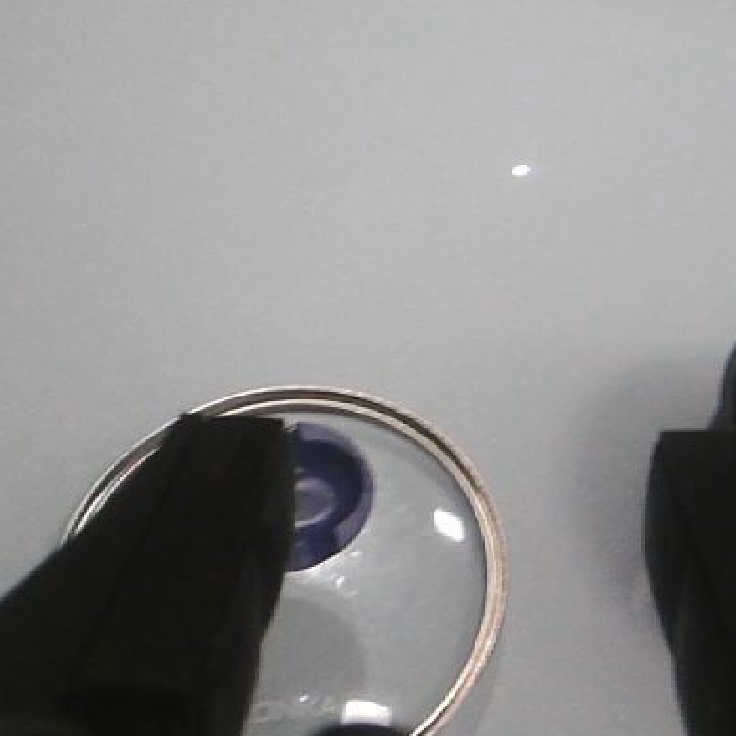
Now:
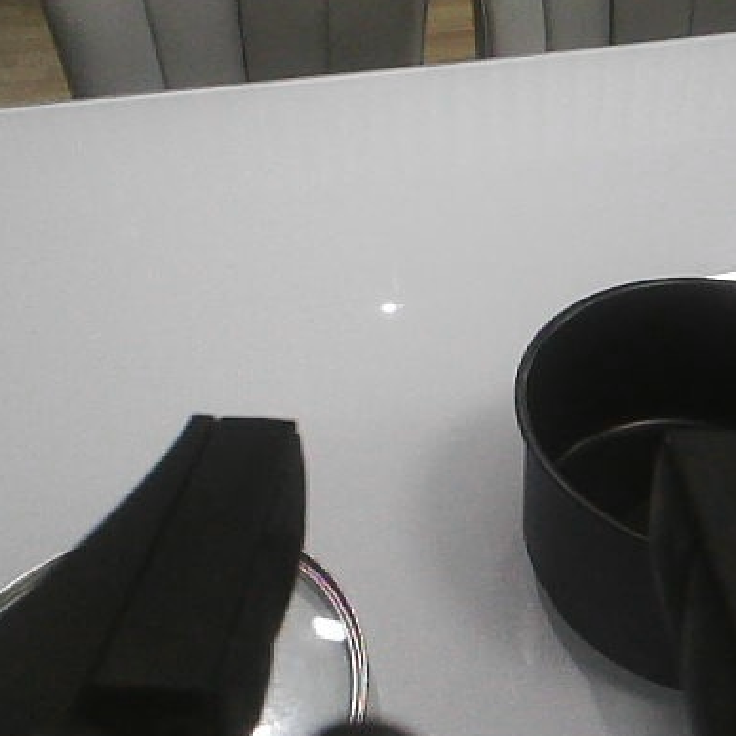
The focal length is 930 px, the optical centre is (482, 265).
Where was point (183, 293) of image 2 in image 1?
[383, 150]
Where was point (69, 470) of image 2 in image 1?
[250, 304]
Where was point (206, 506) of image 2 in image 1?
on the gripper
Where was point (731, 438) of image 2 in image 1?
on the gripper
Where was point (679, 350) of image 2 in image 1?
out of view
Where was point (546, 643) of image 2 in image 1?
hidden
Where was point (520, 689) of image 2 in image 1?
[639, 665]
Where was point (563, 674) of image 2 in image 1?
hidden
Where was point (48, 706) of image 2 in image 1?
on the gripper
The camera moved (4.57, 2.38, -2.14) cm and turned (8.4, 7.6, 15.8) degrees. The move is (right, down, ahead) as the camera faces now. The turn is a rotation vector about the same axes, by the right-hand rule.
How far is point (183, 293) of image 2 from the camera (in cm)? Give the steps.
Match in image 1: (383, 150)
Lens distortion: small
With the camera's turn undone = (383, 150) rotated by (-8.4, -7.6, -15.8) degrees = (248, 333)
Disparity in x = 248 - 183 = 65 px
Pixels from centre = 248 - 482 = -234 px
Depth = (focal length · move right - pixels from centre · move ahead) / disparity = (930 · 4.57 - (-234) · (-2.14)) / 65 = (4250.1 - 500.76) / 65 = 3749.34 / 65 = 57.7 cm
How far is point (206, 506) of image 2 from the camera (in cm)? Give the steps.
Match in image 1: it moves with the camera, so can't triangulate
Depth by eye ≈ 9.2 cm
